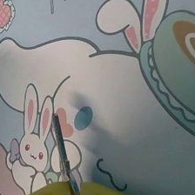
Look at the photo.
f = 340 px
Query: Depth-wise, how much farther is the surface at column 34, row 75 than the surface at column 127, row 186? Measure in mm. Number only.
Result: 25
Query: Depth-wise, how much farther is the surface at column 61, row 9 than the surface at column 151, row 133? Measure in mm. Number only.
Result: 22
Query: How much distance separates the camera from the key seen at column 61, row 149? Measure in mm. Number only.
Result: 103
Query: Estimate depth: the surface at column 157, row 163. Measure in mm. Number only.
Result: 89
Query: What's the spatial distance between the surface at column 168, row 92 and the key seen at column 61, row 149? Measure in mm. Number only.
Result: 37
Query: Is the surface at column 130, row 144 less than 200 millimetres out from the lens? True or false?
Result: True.
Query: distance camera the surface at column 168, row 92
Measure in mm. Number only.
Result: 87
